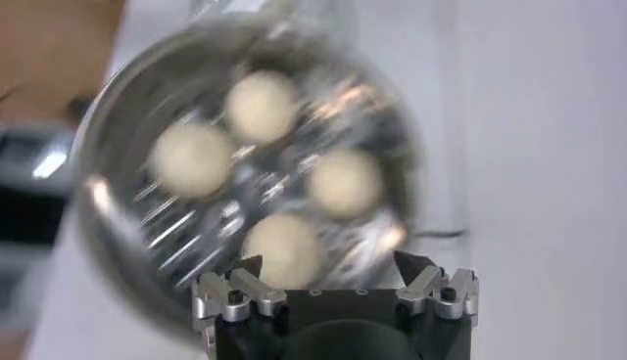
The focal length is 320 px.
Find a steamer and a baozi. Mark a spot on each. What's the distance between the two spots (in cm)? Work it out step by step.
Steamer: at (98, 197), depth ≈ 27.3 cm
Baozi: at (343, 182), depth ≈ 32.2 cm
Gap across the image ≈ 21.3 cm
Depth gap = 32.2 - 27.3 = 4.9 cm
Distance = √(gap across the image² + depth gap²) = √(21.3² + 4.9²) = 21.9 cm
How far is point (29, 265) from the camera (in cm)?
83.5
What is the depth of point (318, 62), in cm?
35.0
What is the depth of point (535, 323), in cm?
51.5
